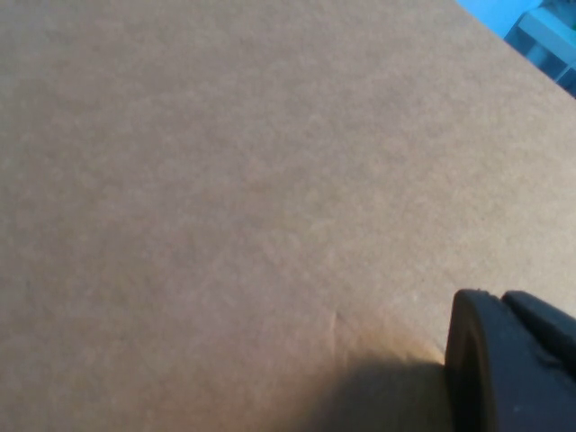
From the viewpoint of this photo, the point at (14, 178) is 122 mm away.
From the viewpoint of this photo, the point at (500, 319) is 98 mm away.
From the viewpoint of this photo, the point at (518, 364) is 78 mm away.
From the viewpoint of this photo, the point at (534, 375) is 74 mm away.
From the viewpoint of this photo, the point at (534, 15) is 1059 mm away.
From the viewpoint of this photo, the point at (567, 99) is 199 mm away.
